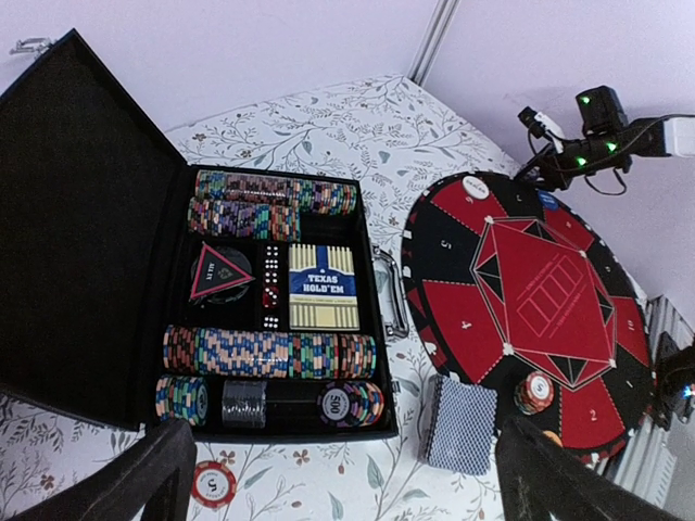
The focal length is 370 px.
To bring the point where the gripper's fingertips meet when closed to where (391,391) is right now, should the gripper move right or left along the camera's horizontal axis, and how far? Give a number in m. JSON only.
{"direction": "right", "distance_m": 0.040}

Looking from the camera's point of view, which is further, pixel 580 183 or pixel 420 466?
pixel 580 183

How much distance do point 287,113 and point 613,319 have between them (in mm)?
615

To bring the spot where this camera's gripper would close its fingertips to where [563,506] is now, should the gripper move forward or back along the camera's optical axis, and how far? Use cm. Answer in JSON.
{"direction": "back", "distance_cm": 3.7}

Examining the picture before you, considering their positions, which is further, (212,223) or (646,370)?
(646,370)

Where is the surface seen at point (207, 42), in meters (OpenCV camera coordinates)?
(-0.177, -0.275, 0.402)

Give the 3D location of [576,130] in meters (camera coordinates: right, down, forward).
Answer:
(0.445, -0.241, 0.591)

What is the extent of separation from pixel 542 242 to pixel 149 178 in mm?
548

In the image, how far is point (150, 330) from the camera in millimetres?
270

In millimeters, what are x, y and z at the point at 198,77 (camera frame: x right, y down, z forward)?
(-198, -241, 434)

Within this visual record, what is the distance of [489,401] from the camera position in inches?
12.47

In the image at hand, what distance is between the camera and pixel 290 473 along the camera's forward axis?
0.884ft

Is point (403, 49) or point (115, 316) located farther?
point (403, 49)

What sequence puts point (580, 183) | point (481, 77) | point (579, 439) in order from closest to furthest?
point (579, 439) < point (580, 183) < point (481, 77)

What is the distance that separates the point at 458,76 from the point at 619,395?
687 mm

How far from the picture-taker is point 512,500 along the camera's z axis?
79 millimetres

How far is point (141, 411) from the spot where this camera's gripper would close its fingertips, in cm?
21.6

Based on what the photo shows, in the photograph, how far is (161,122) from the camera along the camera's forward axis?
44.3 cm

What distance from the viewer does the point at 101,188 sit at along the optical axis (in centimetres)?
26.7

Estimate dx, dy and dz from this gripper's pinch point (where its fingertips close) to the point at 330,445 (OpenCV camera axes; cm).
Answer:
(-1.3, 11.2, 19.9)

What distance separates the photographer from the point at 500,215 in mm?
535

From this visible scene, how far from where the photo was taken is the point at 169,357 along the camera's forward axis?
0.261 metres

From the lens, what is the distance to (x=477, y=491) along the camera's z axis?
291 mm

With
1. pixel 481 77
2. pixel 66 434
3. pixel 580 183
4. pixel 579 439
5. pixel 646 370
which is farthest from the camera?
pixel 481 77

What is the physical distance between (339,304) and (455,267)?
0.177 metres

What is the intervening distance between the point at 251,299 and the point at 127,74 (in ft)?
1.012

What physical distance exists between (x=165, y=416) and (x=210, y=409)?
45 millimetres
